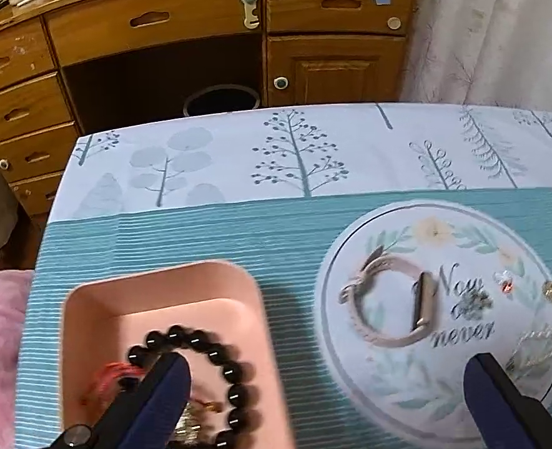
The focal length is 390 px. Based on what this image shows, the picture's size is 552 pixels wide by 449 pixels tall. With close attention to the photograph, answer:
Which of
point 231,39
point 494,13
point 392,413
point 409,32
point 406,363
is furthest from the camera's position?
point 231,39

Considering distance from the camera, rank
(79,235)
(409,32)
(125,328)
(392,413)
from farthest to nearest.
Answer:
1. (409,32)
2. (79,235)
3. (125,328)
4. (392,413)

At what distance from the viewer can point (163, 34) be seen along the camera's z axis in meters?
0.756

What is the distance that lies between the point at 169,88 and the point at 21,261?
2.490 feet

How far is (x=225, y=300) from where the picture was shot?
26.0 centimetres

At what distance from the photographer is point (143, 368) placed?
0.225 m

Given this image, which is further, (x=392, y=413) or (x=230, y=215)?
(x=230, y=215)

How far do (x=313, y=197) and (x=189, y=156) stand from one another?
0.129m

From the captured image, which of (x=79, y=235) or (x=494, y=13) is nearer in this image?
(x=79, y=235)

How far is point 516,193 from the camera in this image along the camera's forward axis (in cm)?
32.2

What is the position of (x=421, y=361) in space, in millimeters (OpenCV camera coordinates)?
(95, 90, 229)

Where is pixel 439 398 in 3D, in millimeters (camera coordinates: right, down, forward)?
(103, 111, 211)

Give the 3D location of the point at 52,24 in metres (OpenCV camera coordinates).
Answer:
(-0.517, -0.457, 0.678)

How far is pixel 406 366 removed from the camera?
227 millimetres

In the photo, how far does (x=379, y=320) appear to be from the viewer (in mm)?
249

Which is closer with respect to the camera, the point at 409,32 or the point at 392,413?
the point at 392,413

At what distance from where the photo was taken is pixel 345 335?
0.801 feet

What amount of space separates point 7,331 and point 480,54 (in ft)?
2.762

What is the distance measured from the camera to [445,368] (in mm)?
224

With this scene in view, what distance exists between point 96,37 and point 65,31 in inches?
3.17

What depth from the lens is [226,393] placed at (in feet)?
0.692

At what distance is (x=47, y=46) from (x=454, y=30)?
887mm

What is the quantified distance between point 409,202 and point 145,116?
1.183 meters
